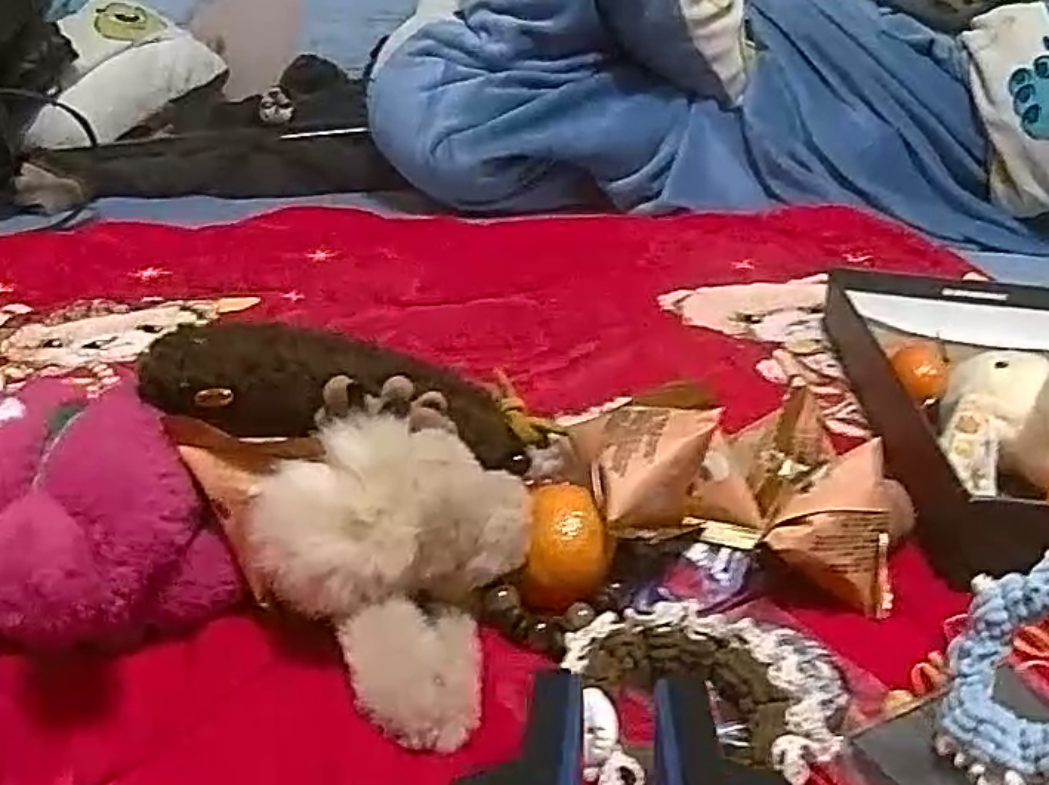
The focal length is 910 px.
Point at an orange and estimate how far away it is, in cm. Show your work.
Location: (570, 555)
Edge pixels: (560, 609), (576, 484)
Apparent size = √((576 - 560)² + (609 - 484)²) = 126 px
Actual size ≈ 3.9 cm
Depth = focal length · actual size / apparent size = 910 · 3.9 / 126 = 28.2 cm
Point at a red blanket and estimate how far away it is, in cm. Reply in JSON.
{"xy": [126, 782], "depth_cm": 19.0}
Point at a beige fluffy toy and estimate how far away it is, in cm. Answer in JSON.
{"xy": [380, 535], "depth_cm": 22.7}
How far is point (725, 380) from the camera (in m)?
0.472
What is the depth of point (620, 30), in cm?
89.2
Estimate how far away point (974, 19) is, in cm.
98.4
